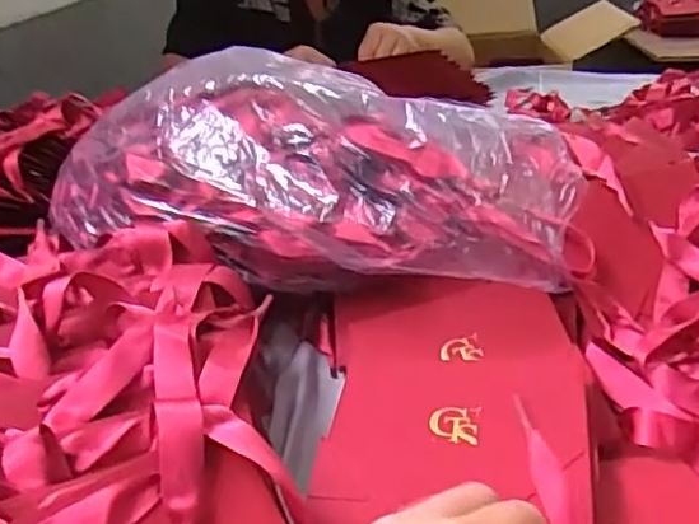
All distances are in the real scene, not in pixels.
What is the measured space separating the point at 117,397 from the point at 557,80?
3.374 ft

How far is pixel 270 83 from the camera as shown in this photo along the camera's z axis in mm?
503

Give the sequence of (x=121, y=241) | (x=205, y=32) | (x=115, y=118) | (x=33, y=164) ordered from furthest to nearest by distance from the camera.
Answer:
(x=205, y=32) → (x=33, y=164) → (x=115, y=118) → (x=121, y=241)

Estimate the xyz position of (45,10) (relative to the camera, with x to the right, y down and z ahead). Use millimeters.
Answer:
(-476, -394, 1172)

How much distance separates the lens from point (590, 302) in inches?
20.34

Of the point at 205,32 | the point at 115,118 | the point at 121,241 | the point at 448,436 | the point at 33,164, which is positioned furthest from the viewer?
the point at 205,32

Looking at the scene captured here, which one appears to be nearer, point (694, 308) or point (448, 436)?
point (448, 436)

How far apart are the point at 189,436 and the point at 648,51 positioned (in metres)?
2.647

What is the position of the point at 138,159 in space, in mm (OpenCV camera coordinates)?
(-157, -76, 554)

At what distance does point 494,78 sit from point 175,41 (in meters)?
0.534

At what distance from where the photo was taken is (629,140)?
0.679 m

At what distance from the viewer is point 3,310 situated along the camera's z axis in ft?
1.480

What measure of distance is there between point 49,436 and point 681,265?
16.45 inches

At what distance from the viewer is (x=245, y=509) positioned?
1.099 feet

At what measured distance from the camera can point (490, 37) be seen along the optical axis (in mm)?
1895

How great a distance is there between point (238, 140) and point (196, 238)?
0.243ft

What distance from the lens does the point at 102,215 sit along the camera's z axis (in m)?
0.605

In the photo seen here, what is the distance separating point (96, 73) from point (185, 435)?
1140 millimetres

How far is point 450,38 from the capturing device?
4.040ft

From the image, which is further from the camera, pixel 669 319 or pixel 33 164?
pixel 33 164

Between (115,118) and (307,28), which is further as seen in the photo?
(307,28)

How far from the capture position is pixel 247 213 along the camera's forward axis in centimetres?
51.6

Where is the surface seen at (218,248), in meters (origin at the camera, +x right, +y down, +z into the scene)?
(-0.093, -0.010, 0.532)
